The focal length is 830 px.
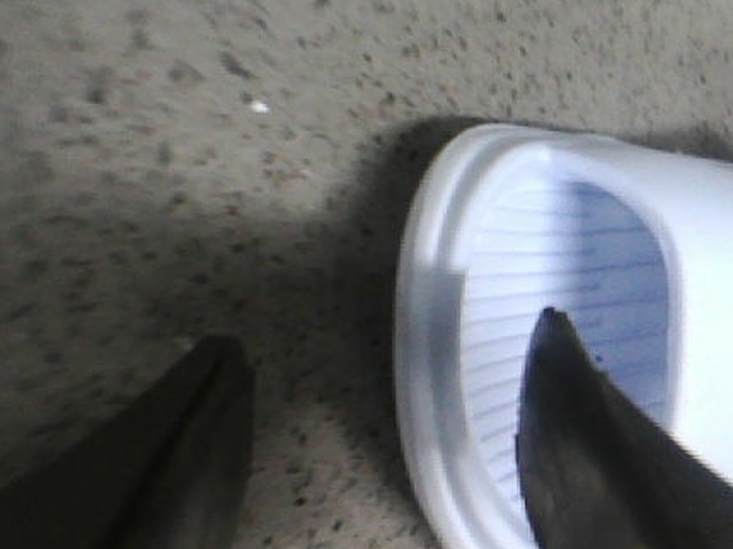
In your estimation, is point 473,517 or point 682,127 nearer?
point 473,517

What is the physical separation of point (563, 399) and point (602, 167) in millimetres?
69

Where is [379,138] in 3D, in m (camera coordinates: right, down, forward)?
(0.002, -0.027, 0.162)

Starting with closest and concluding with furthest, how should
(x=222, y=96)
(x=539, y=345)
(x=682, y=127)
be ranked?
1. (x=539, y=345)
2. (x=222, y=96)
3. (x=682, y=127)

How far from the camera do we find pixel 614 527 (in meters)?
0.08

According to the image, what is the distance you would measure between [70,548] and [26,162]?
7.1 centimetres

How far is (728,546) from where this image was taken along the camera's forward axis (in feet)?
0.22

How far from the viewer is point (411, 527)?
169mm

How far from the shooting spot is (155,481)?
0.268 ft

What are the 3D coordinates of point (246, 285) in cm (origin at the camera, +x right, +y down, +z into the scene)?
(-2.1, 0.2, 14.5)

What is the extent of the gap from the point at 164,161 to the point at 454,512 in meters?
0.08

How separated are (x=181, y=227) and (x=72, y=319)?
2.2 cm

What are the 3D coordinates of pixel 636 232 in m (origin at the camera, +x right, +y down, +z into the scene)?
(0.054, -0.008, 0.165)

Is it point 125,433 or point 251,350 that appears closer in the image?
point 125,433

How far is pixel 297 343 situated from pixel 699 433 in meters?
0.08

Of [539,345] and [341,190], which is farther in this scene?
[341,190]

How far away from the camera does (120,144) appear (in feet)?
0.43

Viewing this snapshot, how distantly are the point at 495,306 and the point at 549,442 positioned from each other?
0.05 meters

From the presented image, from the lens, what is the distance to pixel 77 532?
0.235 ft

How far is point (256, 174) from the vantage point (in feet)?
0.48

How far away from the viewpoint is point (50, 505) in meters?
0.07

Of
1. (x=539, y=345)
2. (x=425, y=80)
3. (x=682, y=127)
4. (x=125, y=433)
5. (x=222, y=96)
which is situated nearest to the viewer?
(x=125, y=433)

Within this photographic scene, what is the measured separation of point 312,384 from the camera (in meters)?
0.15
